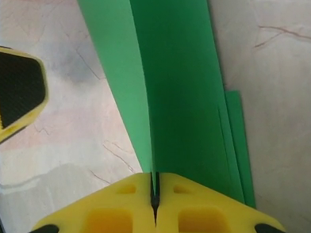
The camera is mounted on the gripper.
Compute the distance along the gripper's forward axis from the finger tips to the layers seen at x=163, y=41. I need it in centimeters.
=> 3.0
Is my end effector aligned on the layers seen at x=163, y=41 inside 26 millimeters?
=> No.
